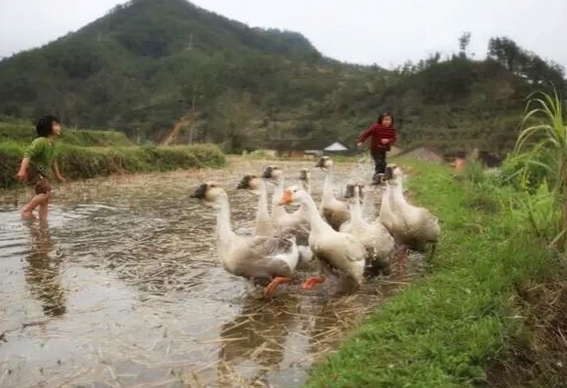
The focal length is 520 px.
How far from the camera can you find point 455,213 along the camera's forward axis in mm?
9787

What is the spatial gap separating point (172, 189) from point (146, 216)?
5.68 meters

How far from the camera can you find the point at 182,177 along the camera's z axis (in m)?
21.4

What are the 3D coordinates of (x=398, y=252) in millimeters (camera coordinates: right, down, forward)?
(1584, 796, 7138)

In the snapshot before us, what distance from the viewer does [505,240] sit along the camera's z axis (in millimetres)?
6272

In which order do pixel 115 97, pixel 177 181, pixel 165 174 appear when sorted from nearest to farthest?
pixel 177 181 < pixel 165 174 < pixel 115 97

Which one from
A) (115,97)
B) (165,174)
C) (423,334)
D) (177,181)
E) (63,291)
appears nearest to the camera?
(423,334)

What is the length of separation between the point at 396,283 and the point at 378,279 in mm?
264

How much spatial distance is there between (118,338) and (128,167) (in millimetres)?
18682

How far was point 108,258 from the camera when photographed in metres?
7.02

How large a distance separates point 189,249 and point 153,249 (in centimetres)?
53

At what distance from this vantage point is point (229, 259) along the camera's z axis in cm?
545

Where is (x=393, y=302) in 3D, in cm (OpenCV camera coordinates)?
(106, 106, 505)

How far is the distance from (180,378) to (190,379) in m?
0.08

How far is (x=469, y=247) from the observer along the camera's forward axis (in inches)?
277

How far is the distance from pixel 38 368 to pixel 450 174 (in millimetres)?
18792

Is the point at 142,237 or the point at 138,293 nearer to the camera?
the point at 138,293

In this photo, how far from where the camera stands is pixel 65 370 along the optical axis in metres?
3.79

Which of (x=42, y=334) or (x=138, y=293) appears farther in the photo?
(x=138, y=293)

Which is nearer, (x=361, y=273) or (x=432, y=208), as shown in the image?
(x=361, y=273)

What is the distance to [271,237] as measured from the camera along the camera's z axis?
5.70 meters

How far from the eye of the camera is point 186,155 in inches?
1086

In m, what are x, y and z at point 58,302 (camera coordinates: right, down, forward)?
(-2.29, 1.11, 5.23)
